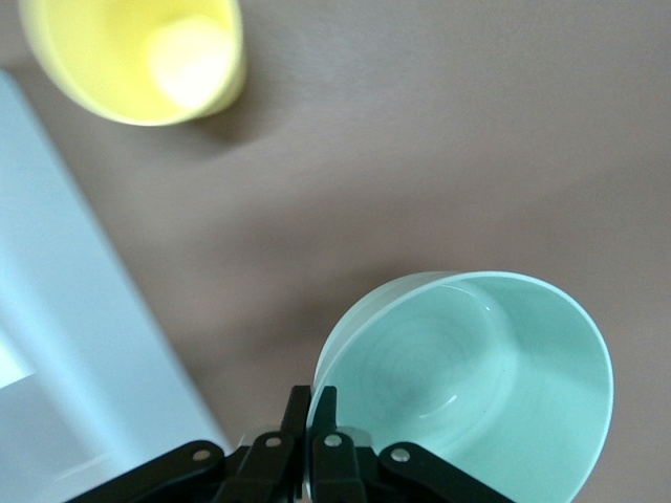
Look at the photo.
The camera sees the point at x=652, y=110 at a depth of twenty-five centimetres.
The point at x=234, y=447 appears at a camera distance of thirty-one centimetres.
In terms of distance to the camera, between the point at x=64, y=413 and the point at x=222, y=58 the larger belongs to the point at x=64, y=413.
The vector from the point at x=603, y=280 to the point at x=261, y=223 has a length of twenty-four centimetres.
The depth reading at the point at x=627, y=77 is twenty-five centimetres.
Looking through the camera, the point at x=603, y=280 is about twenty-nine centimetres away.
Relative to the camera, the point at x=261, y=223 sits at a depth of twenty-six centimetres.
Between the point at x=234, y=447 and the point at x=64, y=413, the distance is twelve centimetres.
